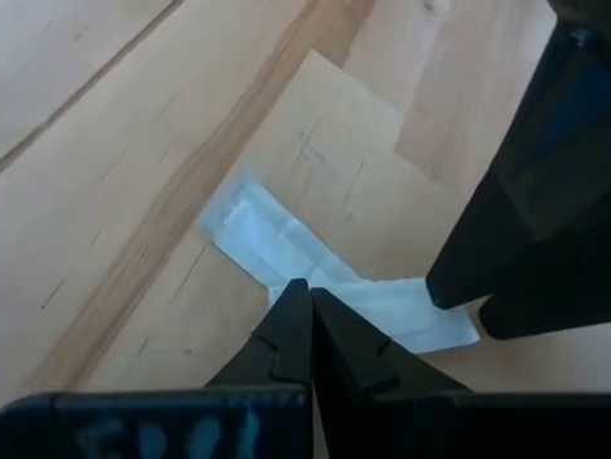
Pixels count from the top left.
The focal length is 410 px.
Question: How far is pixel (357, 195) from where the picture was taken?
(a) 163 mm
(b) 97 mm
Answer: a

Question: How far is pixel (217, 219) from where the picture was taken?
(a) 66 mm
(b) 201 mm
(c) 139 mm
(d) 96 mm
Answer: c

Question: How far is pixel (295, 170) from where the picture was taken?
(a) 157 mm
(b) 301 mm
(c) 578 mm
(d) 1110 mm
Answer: a

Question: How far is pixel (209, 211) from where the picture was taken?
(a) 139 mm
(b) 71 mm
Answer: a

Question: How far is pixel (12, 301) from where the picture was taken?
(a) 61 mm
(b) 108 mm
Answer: b

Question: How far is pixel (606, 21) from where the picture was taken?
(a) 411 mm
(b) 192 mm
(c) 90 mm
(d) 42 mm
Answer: c

